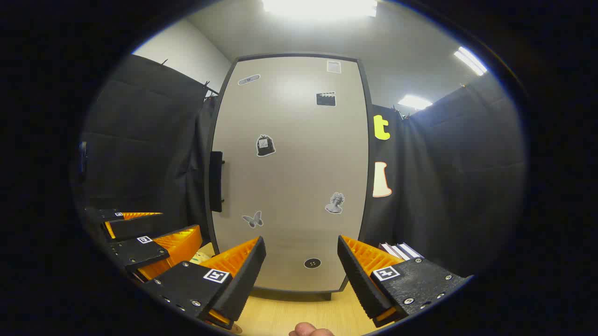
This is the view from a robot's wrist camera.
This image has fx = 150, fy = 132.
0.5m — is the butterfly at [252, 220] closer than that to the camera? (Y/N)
Y

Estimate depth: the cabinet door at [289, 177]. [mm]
I'd estimate 298mm.

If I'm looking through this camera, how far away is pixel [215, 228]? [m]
Close to 0.303m.

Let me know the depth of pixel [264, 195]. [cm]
About 30.1cm.

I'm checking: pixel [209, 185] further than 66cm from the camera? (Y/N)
N

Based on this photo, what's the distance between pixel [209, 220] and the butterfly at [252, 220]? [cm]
~11.7cm

